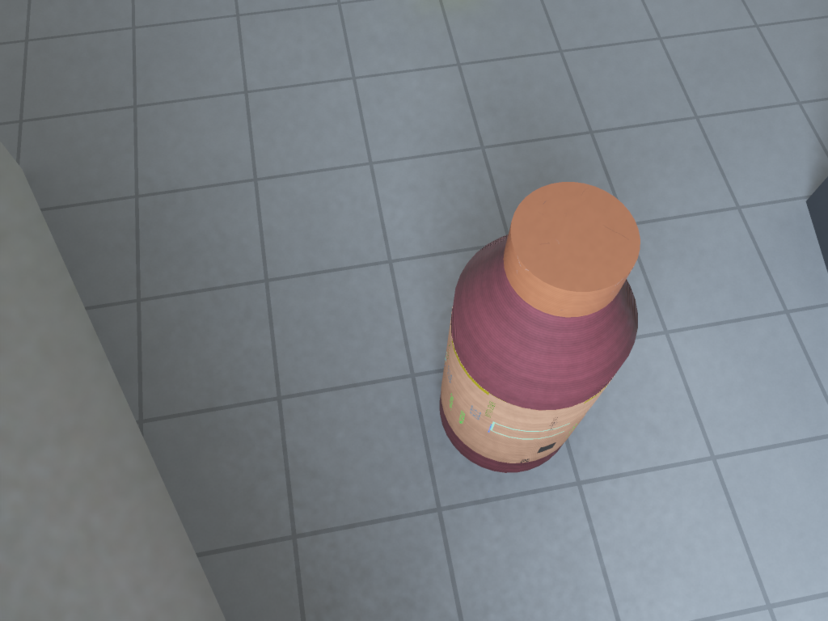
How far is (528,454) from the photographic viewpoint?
24.2 cm

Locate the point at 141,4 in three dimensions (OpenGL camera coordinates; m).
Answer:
(-0.142, 0.160, -0.371)

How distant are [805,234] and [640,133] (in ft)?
0.28

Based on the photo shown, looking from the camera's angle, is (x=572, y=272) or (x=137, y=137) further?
(x=137, y=137)

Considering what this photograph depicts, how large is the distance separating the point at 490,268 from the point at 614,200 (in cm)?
3.6

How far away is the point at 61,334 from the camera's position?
228 mm

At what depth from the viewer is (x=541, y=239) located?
16.4cm

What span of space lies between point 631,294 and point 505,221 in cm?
12.6

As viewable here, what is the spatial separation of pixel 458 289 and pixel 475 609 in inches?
4.66

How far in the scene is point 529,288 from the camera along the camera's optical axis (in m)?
0.17

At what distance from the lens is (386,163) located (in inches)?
12.91

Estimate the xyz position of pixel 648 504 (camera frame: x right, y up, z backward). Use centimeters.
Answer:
(8.6, -7.1, -26.1)

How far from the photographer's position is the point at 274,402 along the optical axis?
0.28m

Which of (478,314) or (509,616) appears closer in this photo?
(478,314)

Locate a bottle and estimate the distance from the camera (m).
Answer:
(539, 327), 0.175 m

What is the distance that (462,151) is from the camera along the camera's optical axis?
1.088 ft

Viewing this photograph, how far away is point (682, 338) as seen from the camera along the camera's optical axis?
291 mm

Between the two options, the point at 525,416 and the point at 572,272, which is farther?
the point at 525,416
